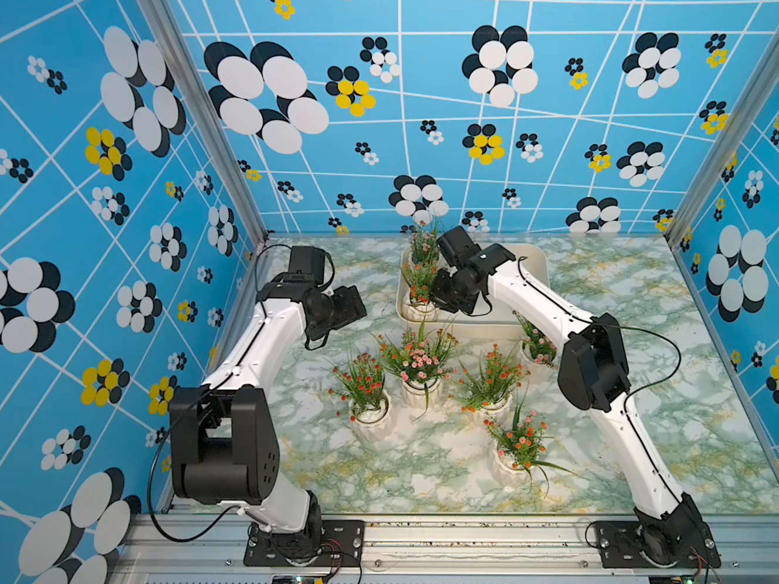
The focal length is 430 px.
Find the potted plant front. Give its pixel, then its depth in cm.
(520, 447), 70.7 cm
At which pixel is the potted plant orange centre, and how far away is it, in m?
(490, 390), 0.820 m
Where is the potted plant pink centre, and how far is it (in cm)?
(419, 360), 80.8 cm
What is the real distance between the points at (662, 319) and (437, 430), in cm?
61.1
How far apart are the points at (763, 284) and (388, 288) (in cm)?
85.2
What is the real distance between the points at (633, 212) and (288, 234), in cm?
99.3
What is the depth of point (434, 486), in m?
0.818
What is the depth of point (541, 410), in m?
0.907
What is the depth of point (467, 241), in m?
0.812
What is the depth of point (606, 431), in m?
0.655
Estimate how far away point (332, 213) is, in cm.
121.5
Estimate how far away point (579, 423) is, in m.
0.894
